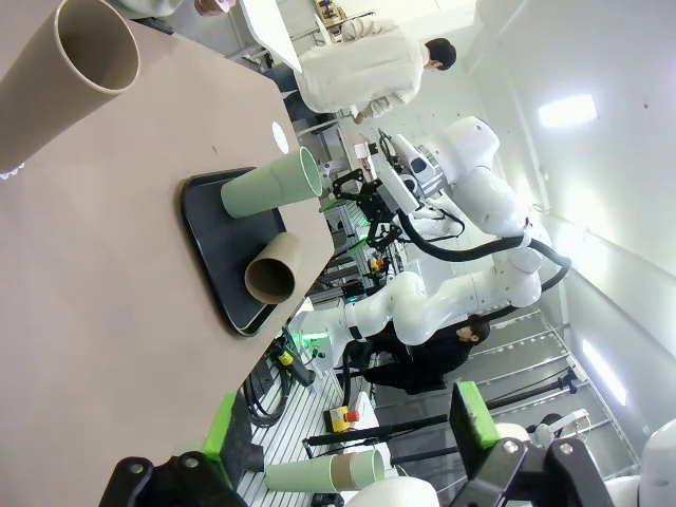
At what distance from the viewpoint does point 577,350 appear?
3564 mm

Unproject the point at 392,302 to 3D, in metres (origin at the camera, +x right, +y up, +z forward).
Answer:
(0.163, -0.130, 1.076)

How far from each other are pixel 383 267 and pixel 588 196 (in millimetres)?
1851

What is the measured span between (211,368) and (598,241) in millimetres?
3243

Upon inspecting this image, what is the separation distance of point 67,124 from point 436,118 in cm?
526.1

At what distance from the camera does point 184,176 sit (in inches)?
21.23

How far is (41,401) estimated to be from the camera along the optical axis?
234mm

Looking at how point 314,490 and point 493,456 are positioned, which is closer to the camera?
point 493,456

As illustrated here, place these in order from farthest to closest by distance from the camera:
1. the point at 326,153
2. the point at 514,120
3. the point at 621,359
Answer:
the point at 326,153, the point at 514,120, the point at 621,359

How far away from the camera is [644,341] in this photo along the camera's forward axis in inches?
84.39

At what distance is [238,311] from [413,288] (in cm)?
60.9

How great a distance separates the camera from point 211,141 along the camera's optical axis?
0.647 m

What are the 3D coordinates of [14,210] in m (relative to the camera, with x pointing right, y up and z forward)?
(-0.286, 0.041, 0.252)

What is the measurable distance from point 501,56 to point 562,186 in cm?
153.8

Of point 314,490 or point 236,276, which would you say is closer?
point 236,276

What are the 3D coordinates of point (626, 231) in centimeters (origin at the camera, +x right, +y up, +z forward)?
(208.8, 17.9, 216.9)

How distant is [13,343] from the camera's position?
22.4cm

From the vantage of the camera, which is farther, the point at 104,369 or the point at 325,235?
the point at 325,235

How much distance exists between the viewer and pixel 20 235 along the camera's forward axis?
25.6 centimetres

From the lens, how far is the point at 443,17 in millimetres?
3346

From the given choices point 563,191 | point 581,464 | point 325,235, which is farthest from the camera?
point 563,191

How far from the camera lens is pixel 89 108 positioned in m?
0.209

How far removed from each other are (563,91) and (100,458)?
10.969 ft
